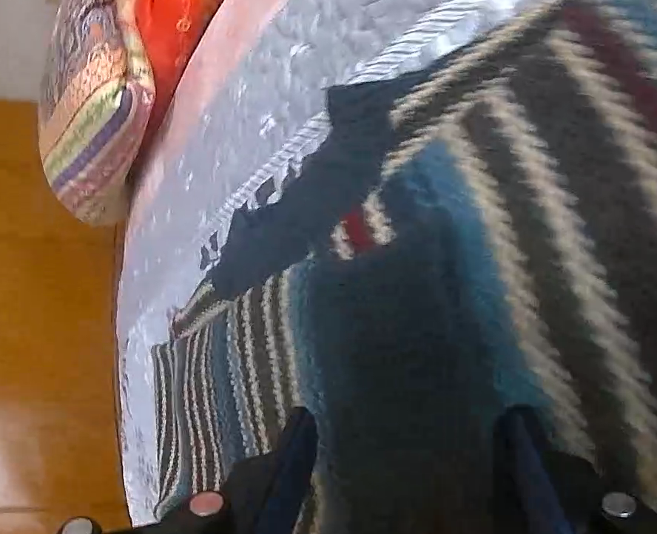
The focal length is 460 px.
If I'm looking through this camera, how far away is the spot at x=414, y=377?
13.1 cm
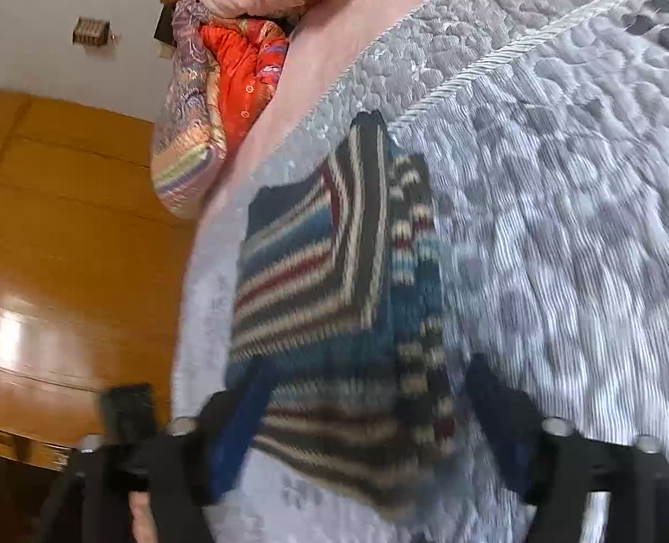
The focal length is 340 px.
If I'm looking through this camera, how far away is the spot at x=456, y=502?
16.1 cm
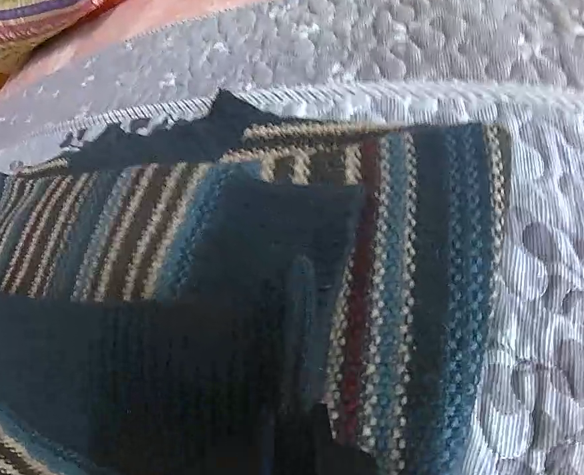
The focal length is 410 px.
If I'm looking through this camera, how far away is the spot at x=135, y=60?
41.2 cm
